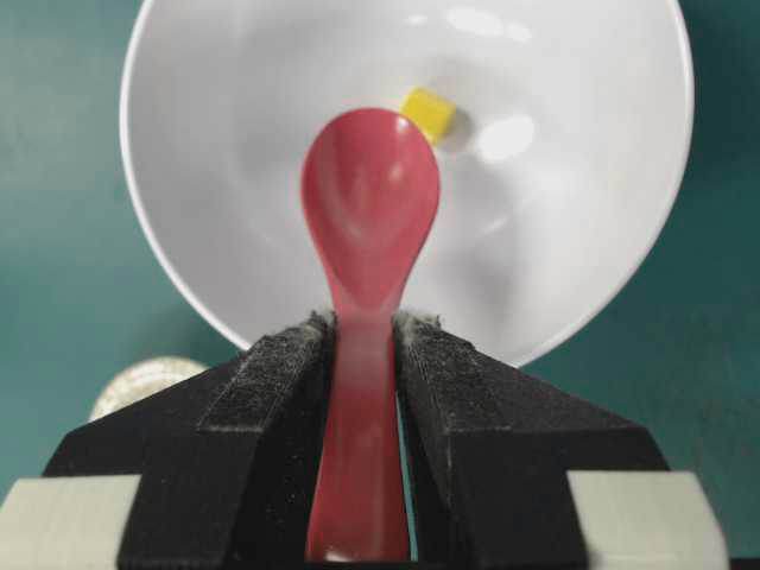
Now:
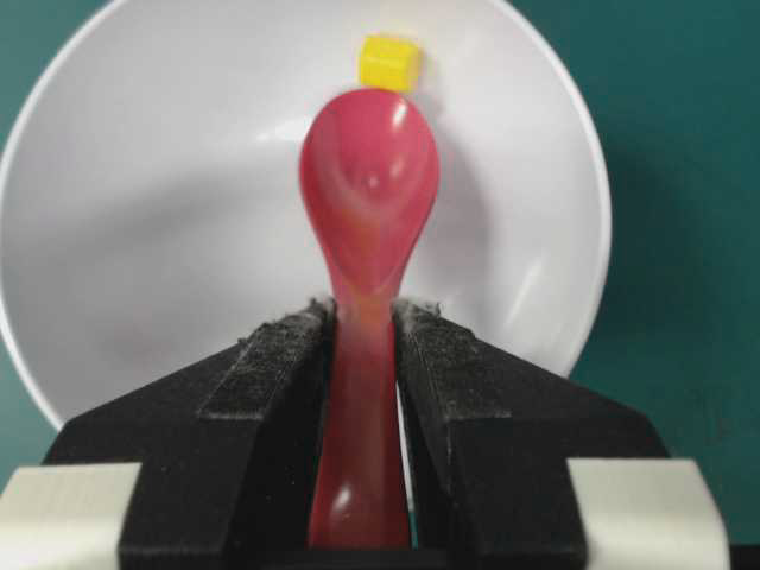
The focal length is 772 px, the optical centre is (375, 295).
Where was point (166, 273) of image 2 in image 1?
[282, 126]
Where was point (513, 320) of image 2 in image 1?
[600, 211]
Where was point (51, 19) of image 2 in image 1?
out of view
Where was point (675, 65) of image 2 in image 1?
out of view
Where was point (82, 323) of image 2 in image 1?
[207, 177]
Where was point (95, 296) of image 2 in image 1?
[218, 150]
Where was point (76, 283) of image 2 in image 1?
[202, 138]
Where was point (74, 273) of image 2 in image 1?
[200, 129]
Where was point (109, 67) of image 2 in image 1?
out of view
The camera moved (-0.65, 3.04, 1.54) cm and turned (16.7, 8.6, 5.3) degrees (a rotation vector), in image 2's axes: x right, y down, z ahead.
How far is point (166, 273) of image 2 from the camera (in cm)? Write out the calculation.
Same point in image 1: (282, 126)
Lens distortion: small
Without the rotation = (282, 126) rotated by (-16.7, -8.6, -5.3) degrees = (159, 367)
Parallax in y = 367 - 273 = 94 px
Pixels from centre = 367 - 295 = 72 px
Depth = (focal length × move down - pixels from centre × move ahead) / parallax = (772 × 3.04 - 72 × 1.54) / 94 = (2346.88 - 110.88) / 94 = 2236 / 94 = 23.8 cm
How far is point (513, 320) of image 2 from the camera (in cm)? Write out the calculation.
Same point in image 1: (600, 211)
Lens distortion: small
Without the rotation = (600, 211) rotated by (-16.7, -8.6, -5.3) degrees = (481, 422)
Parallax in y = 422 - 320 = 102 px
Pixels from centre = 422 - 295 = 127 px
Depth = (focal length × move down - pixels from centre × move ahead) / parallax = (772 × 3.04 - 127 × 1.54) / 102 = (2346.88 - 195.58) / 102 = 2151.3 / 102 = 21.1 cm
